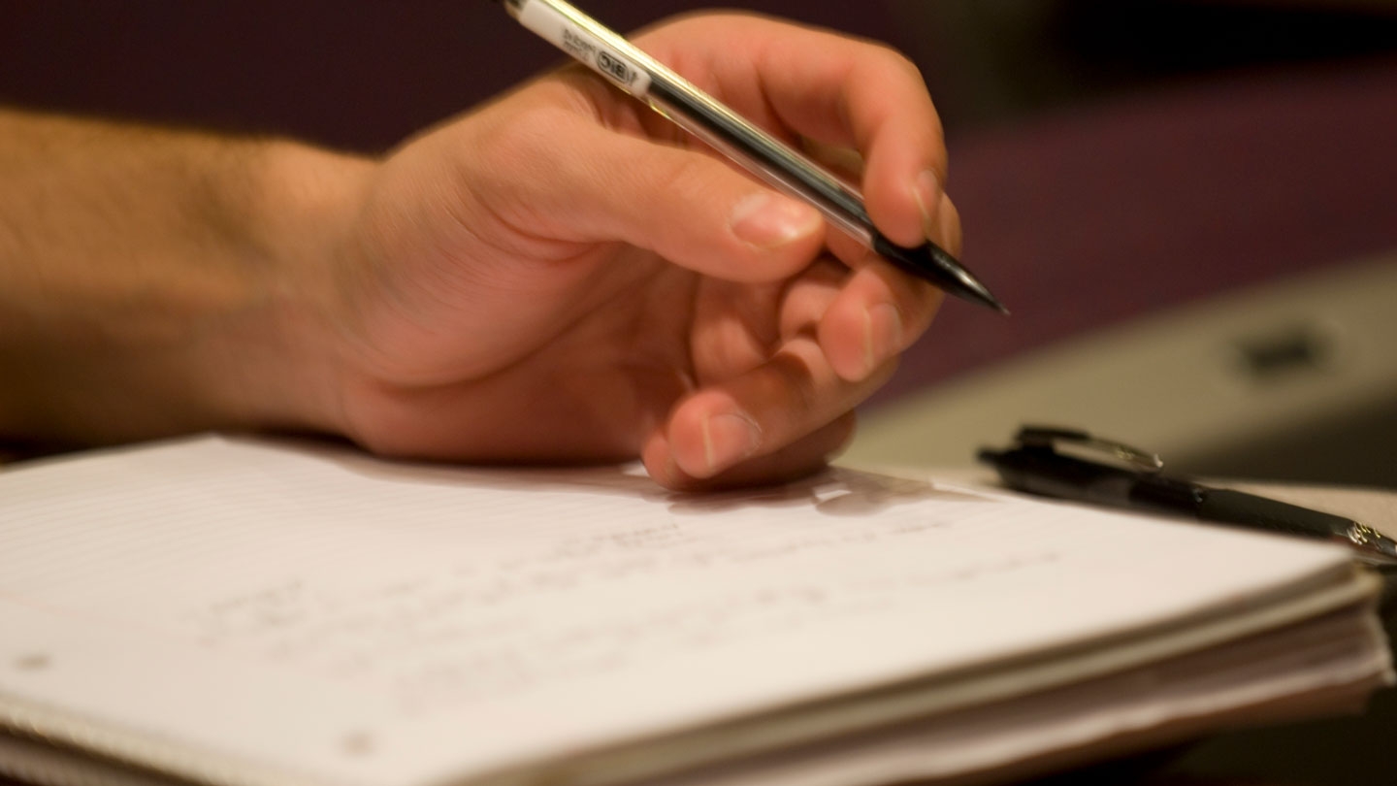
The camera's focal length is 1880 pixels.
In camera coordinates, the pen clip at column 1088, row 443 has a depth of 41.9 cm.
